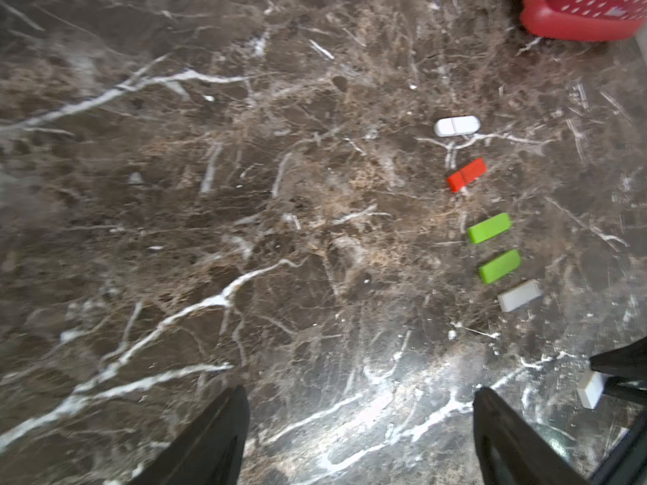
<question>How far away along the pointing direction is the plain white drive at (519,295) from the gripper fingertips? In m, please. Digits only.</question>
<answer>0.192</answer>
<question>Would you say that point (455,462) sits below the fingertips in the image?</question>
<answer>yes</answer>
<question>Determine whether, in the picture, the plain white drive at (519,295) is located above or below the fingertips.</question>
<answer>above</answer>
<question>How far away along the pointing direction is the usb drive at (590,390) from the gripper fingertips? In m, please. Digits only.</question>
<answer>0.110</answer>
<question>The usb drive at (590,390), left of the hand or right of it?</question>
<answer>right</answer>
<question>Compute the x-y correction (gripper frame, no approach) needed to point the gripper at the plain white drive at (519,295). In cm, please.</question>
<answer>18.4 to the right; 9.9 down</answer>
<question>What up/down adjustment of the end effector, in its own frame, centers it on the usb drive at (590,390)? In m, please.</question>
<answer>0.141 down</answer>
